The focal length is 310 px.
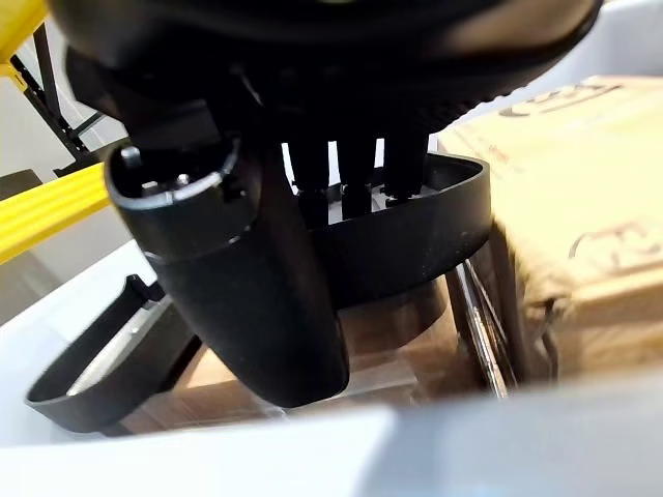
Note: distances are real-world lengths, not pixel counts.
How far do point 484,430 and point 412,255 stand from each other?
47mm

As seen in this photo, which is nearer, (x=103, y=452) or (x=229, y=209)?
(x=229, y=209)

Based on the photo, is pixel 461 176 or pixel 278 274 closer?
pixel 278 274

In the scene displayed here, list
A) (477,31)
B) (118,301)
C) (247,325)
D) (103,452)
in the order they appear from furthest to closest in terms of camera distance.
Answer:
(118,301) > (103,452) > (247,325) > (477,31)

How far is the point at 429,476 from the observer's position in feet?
0.237

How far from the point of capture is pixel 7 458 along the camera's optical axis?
11.9 cm

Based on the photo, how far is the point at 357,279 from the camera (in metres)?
0.087

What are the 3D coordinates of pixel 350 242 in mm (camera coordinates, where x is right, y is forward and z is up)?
(6, 83, 4)

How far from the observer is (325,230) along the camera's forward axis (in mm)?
83

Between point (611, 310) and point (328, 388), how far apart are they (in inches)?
3.37

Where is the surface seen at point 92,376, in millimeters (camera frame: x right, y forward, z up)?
(-147, 194, -74)

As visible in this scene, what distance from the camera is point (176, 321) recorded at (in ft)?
0.624

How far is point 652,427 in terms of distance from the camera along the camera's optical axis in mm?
66

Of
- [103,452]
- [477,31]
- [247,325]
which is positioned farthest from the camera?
[103,452]

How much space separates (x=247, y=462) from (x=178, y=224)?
7.3 cm

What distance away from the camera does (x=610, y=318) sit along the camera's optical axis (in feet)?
0.301

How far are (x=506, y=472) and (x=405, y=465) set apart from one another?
2.2cm

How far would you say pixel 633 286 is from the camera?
8.8cm

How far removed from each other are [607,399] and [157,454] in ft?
0.431

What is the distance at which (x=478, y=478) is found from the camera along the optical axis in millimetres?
69

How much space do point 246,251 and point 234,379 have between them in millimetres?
129

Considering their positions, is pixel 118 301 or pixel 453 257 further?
pixel 118 301

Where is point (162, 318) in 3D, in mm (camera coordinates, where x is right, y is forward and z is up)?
(-100, 188, -36)
